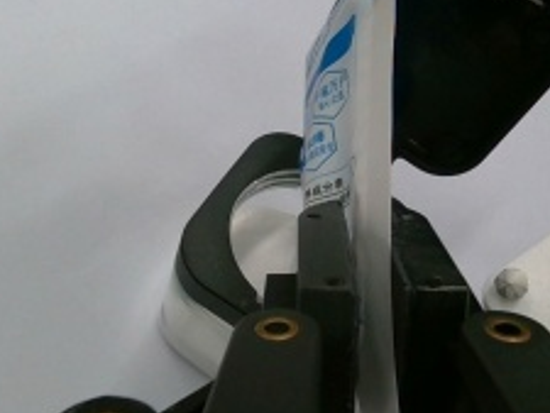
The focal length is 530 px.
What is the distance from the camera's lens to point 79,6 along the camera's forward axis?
1.041ft

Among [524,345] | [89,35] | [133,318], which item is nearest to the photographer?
[524,345]

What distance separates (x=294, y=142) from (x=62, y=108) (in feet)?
0.465

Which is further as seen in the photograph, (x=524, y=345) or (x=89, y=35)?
(x=89, y=35)

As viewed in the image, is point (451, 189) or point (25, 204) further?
point (451, 189)

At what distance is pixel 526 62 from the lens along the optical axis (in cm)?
16.4

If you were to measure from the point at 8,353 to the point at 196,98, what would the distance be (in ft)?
0.535

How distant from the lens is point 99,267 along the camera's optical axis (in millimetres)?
240

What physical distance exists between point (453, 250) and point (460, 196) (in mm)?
42

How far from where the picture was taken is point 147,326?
23.2 centimetres

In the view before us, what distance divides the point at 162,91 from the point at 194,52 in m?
0.039

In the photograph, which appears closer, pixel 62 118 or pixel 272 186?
pixel 272 186

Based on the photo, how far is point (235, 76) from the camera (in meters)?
0.323

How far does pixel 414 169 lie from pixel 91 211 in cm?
18.8

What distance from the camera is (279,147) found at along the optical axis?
19.6 cm

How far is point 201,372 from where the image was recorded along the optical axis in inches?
8.96

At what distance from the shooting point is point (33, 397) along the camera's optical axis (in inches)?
8.11

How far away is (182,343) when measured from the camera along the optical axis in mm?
213

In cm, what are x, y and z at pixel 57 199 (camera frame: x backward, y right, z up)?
(-25.2, -10.0, 0.3)

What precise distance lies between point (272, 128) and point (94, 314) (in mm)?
144

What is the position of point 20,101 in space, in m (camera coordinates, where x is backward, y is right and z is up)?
(-0.273, -0.125, 0.052)

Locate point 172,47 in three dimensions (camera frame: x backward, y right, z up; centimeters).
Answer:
(-32.1, -5.9, 9.3)

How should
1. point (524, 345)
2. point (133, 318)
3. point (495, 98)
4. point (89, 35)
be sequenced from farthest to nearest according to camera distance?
1. point (89, 35)
2. point (133, 318)
3. point (495, 98)
4. point (524, 345)
